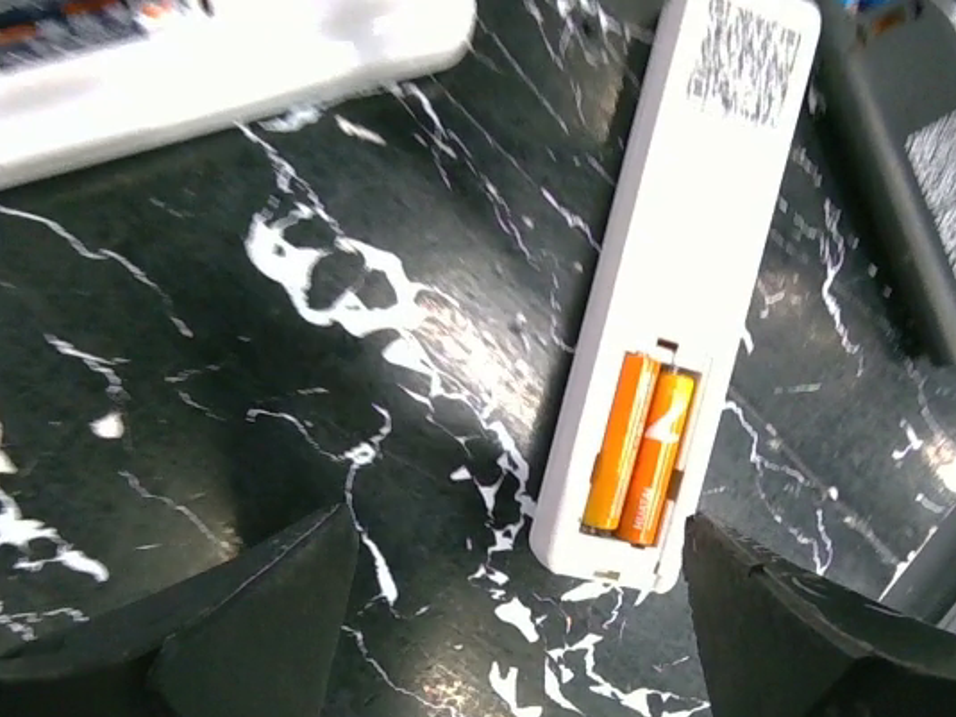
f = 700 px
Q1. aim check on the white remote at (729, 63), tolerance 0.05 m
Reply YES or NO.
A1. NO.

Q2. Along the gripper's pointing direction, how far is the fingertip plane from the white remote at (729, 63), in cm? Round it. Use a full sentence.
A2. In the pointing direction, the distance still to close between the jaws and the white remote at (729, 63) is 9 cm.

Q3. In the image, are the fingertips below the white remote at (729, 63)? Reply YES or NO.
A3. YES.

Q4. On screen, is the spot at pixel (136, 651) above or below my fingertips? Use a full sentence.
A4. The spot at pixel (136, 651) appears below the fingertips in the 2D image.

